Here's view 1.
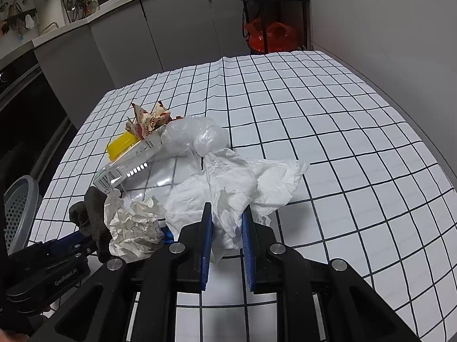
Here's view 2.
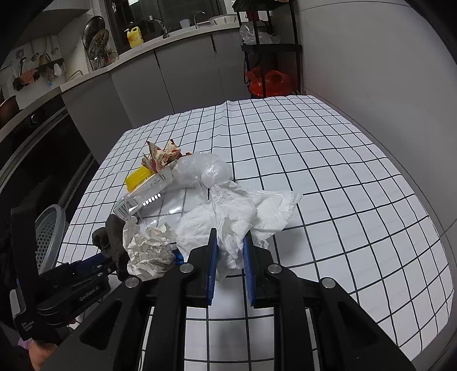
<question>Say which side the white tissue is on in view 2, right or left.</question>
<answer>left</answer>
